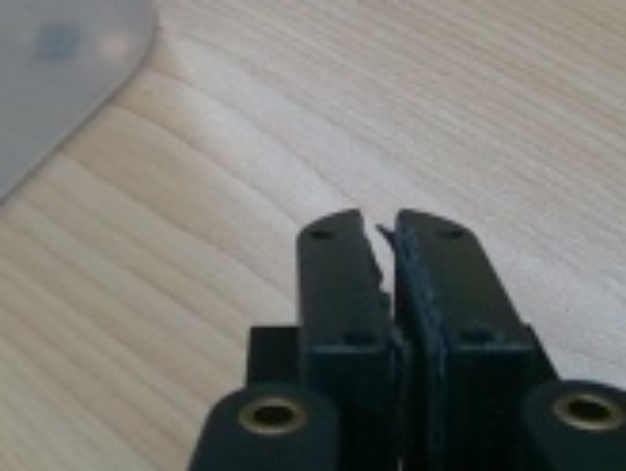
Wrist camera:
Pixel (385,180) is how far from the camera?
19.1 centimeters

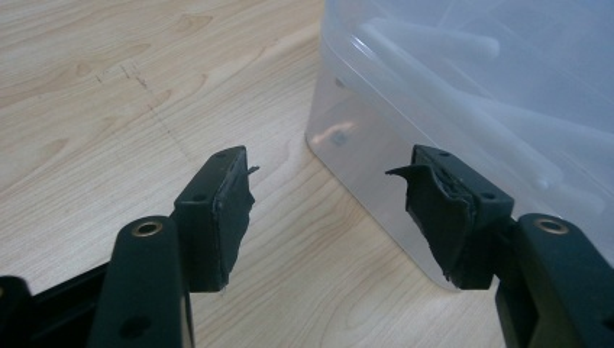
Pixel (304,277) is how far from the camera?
20.7 centimeters

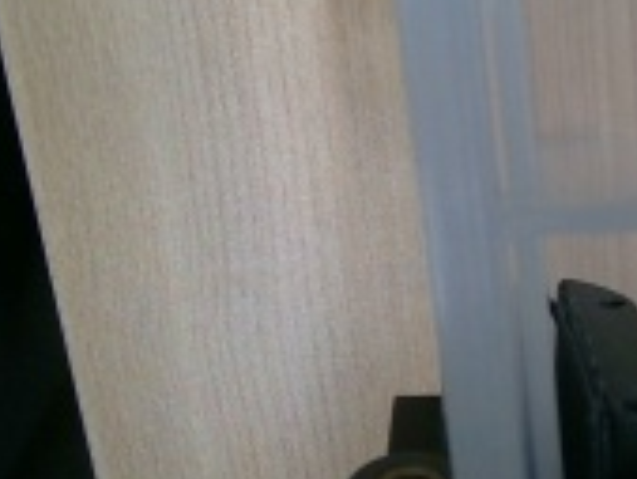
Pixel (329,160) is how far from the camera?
14.7 centimeters

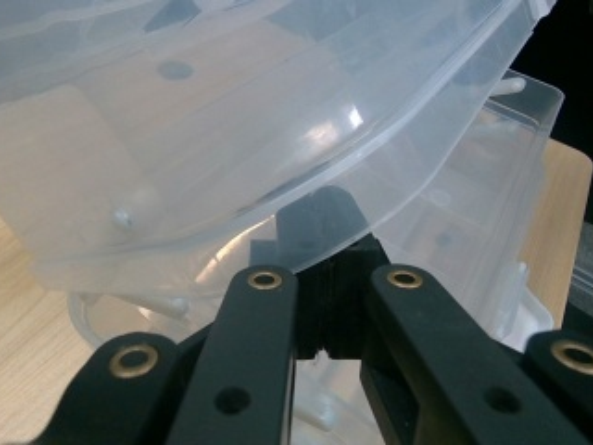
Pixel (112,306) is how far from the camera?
28.7 centimeters

